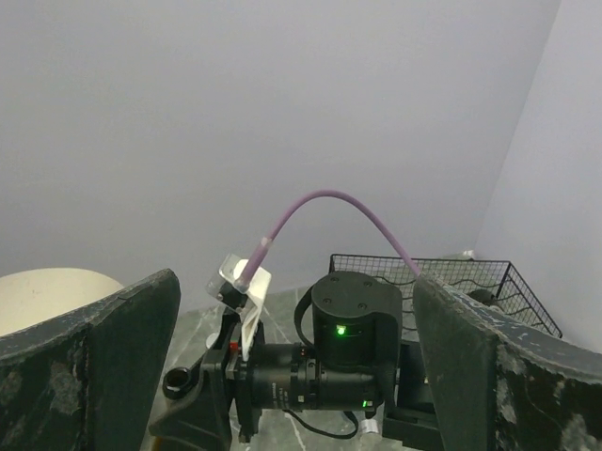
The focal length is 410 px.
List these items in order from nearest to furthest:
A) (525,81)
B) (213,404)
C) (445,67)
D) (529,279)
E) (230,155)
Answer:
(213,404)
(230,155)
(445,67)
(525,81)
(529,279)

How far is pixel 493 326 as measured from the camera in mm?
90

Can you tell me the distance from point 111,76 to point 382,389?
1.803ft

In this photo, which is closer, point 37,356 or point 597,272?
point 37,356

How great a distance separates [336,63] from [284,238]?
1.154 ft

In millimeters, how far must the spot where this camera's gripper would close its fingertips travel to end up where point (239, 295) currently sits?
186

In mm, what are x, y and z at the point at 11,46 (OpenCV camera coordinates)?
(-372, -231, 529)

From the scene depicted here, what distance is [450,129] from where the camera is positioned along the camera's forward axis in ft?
2.837

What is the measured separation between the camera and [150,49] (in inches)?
23.12

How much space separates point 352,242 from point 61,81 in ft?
2.040

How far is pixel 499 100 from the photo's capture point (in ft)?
2.867

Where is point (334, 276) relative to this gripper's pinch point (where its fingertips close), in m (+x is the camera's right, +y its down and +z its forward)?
(0.030, 0.024, 0.184)

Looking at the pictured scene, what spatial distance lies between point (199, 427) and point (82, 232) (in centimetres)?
46.3

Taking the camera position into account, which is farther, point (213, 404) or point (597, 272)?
point (597, 272)

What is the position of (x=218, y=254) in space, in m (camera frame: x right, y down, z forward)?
(-0.161, 0.057, 0.806)

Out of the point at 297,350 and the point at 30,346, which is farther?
the point at 297,350

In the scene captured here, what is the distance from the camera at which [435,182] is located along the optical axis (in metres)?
0.928

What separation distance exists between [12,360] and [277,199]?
72.8 cm

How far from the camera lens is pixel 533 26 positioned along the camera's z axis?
0.810 metres

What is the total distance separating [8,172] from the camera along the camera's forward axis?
599 millimetres

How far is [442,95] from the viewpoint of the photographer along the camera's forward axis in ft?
2.667

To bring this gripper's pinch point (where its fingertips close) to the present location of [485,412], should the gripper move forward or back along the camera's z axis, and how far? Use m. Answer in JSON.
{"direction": "back", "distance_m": 0.064}

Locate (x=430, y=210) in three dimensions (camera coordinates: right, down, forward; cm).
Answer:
(31.2, -3.5, 96.9)

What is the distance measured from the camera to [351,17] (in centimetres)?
66.9

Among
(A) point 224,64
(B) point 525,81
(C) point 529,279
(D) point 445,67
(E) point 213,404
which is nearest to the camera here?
(E) point 213,404

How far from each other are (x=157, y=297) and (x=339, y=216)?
758mm

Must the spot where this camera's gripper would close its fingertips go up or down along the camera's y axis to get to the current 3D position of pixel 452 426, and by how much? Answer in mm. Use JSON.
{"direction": "down", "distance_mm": 35}
